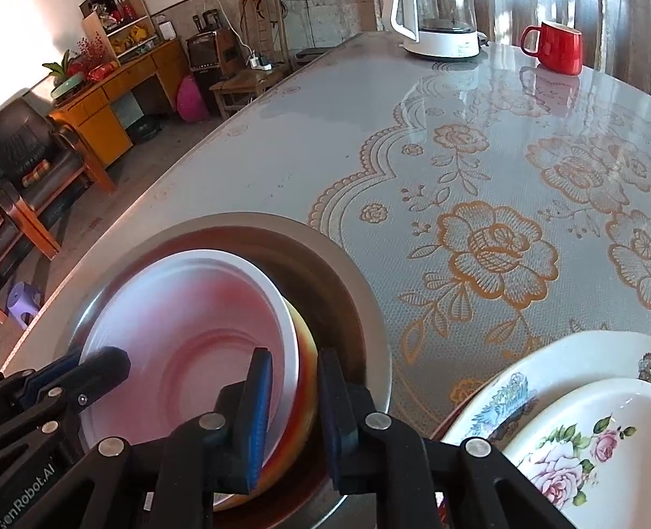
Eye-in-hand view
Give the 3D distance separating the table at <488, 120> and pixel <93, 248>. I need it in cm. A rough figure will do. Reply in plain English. Around 44 centimeters.
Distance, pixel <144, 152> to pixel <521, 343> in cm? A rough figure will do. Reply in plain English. Straight line: 280 centimeters.
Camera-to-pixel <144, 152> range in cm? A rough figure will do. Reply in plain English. I'd estimate 228 centimeters.
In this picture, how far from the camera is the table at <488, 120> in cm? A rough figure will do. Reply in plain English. 31 centimeters, roughly.
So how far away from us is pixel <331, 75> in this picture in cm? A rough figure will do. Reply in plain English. Pixel <331, 75> sits about 44 centimeters away.
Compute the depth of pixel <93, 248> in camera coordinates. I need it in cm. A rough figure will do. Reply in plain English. I'd estimate 28 centimeters.
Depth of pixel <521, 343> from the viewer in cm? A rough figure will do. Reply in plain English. 16 centimeters from the camera.
